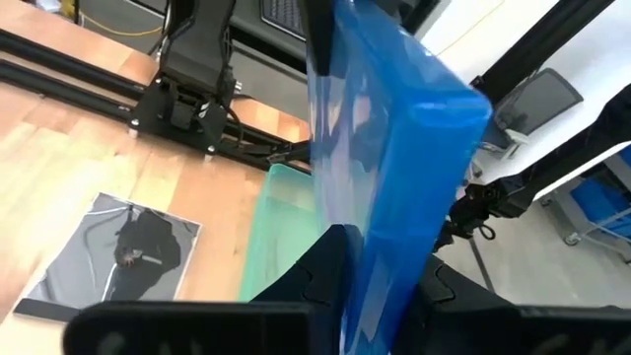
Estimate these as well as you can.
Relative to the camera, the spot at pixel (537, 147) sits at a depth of 2.708 metres.
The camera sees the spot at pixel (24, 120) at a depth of 0.389 metres.
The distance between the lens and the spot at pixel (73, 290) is 0.309 metres.
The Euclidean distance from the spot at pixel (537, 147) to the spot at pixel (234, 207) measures 3.022 metres.
